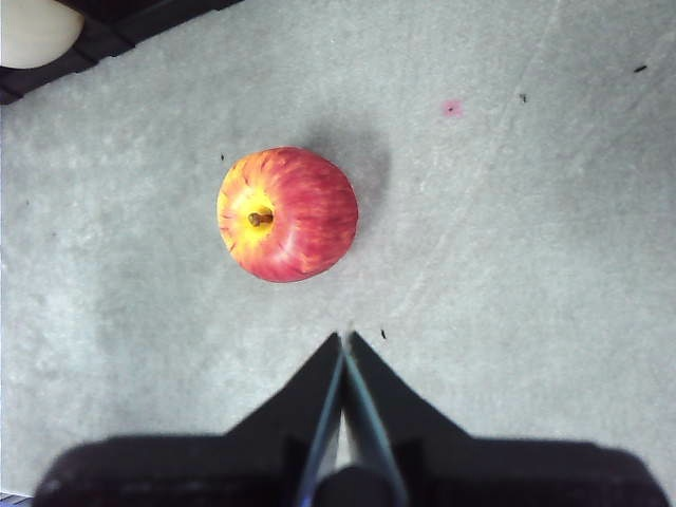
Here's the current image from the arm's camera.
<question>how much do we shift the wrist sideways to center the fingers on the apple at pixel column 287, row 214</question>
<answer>Compared with the fingertips, the apple at pixel column 287, row 214 sits off to the side by 29 mm to the left.</answer>
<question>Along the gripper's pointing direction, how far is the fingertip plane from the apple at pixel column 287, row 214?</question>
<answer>Counting only the direction the gripper points, the apple at pixel column 287, row 214 is ahead of the jaw tips by 111 mm.</answer>
